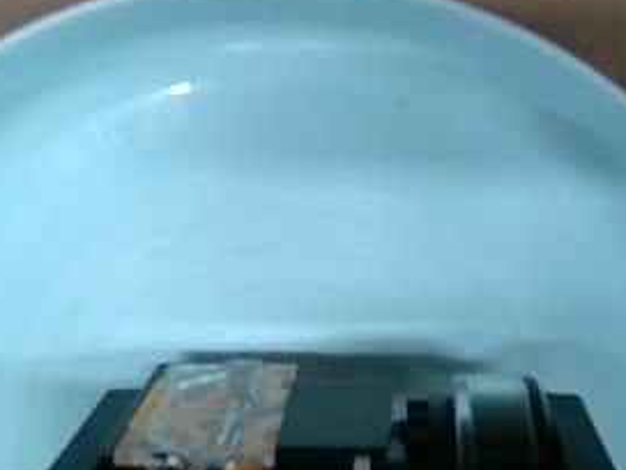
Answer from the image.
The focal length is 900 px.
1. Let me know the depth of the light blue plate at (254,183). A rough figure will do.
6 inches.
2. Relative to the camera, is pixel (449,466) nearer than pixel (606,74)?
Yes.
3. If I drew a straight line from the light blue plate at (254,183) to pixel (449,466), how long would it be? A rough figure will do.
2 inches.
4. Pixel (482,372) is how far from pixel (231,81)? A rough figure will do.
3 inches.
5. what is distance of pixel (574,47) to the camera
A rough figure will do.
6 inches.
